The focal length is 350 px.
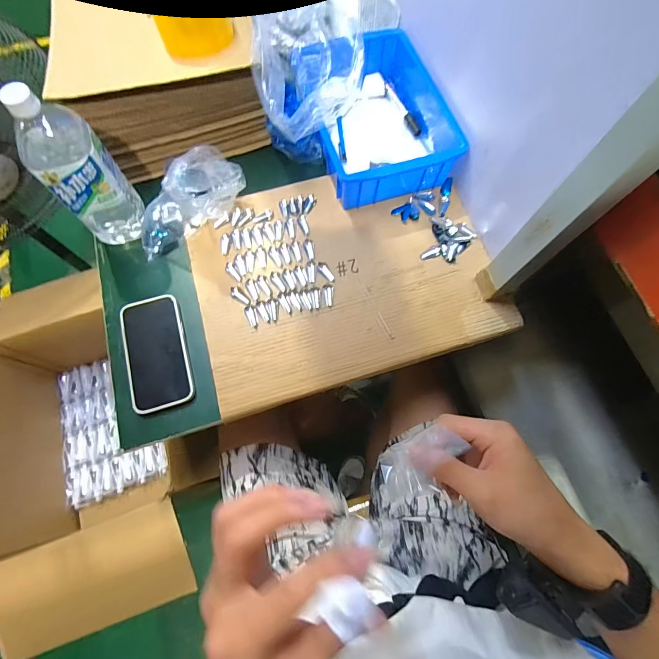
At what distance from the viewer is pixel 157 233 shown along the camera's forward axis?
0.559m

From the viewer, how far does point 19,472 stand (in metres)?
0.694

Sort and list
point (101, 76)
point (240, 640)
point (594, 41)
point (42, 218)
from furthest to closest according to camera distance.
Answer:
point (42, 218) → point (101, 76) → point (594, 41) → point (240, 640)

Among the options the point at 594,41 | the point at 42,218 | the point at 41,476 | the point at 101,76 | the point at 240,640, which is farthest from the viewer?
the point at 42,218

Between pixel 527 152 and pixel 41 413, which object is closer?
pixel 527 152

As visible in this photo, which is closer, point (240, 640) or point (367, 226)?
point (240, 640)

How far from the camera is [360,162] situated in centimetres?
61.8

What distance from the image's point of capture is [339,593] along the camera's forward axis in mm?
157

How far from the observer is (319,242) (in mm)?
569

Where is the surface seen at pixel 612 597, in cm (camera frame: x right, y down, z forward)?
(19.4, 18.3, 24.1)

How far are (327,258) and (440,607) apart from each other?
461 millimetres

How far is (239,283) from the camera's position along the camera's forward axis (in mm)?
543

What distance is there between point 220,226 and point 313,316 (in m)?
0.215

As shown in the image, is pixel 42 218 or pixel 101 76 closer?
pixel 101 76

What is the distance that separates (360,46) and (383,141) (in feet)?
0.475

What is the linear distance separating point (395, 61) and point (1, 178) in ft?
2.474

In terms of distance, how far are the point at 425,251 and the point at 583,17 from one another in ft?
0.989

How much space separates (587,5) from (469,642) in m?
0.618

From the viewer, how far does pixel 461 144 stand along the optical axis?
0.540 meters

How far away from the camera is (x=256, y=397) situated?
49.3 cm

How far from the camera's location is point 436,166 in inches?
22.30

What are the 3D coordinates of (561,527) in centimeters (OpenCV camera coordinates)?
(16.1, 13.8, 24.5)

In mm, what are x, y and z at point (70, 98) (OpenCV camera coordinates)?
(-354, -316, 482)
